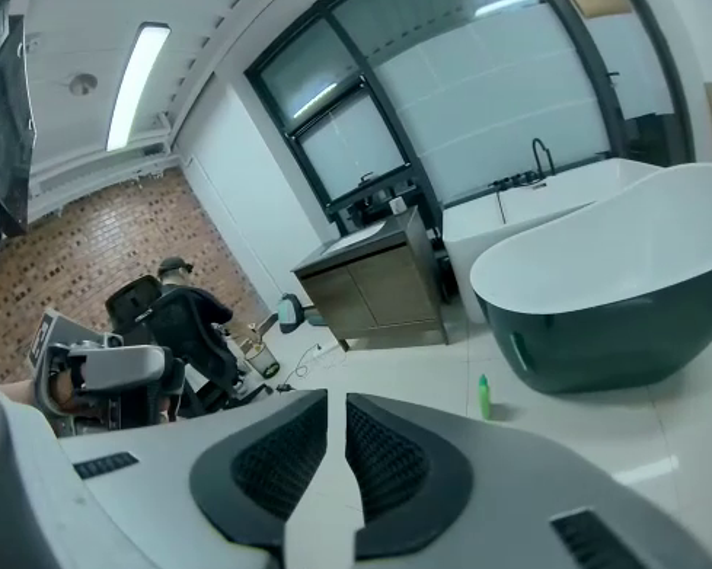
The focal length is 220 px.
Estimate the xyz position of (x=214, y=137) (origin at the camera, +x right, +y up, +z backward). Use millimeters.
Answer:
(-1357, 1450, -1670)

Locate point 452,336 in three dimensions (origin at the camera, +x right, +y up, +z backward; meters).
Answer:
(0.578, -0.312, -1.254)

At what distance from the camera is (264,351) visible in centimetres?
177.5

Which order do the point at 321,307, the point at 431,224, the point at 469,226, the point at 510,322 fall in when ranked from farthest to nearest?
1. the point at 431,224
2. the point at 321,307
3. the point at 469,226
4. the point at 510,322

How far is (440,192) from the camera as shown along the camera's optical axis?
167.1cm

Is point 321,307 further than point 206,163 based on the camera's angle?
No

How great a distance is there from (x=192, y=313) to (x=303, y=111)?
1825mm

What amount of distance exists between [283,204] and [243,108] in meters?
0.92

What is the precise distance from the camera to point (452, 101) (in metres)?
1.26

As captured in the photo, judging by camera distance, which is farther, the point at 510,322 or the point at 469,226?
the point at 469,226

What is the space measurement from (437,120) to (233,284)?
266.0cm

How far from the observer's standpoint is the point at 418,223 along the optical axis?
1.24 meters

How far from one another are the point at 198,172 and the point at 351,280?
228.6 centimetres

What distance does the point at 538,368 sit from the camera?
642mm

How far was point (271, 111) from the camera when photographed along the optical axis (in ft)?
5.38

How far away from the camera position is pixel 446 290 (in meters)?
1.64

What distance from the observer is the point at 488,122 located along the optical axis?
4.100 ft

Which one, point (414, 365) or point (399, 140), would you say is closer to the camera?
point (414, 365)

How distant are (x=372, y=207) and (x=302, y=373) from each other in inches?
60.03

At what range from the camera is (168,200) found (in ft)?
6.22

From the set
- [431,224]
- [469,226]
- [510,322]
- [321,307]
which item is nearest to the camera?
[510,322]

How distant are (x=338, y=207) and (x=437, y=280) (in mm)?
1141

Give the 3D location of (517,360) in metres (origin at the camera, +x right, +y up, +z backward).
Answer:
(0.629, -0.290, -0.731)
